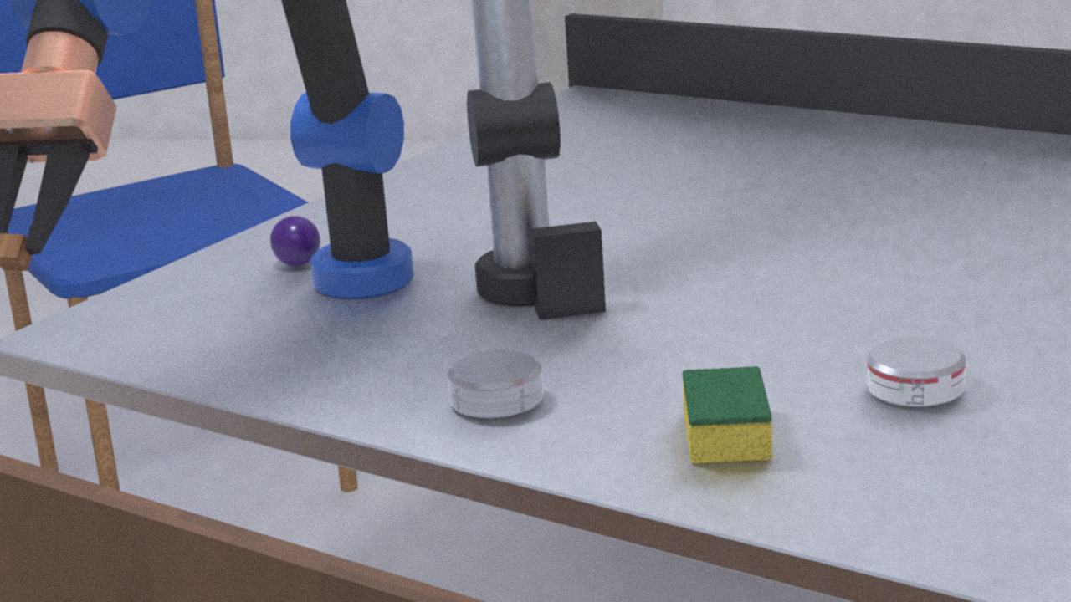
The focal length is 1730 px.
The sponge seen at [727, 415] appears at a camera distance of 1.41 metres.
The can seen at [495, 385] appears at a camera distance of 1.52 metres.
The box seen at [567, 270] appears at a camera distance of 1.73 metres.
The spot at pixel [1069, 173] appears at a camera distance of 2.08 metres.
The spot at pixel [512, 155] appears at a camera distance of 1.74 metres.
